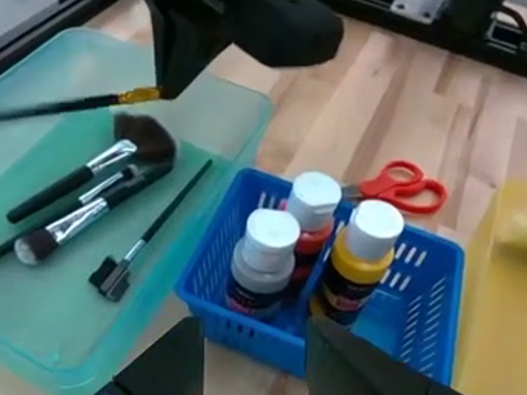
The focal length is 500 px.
**Fingertips: closer than 21 cm to the thin black-handled brush located at <48, 109>? (yes/no)**
No

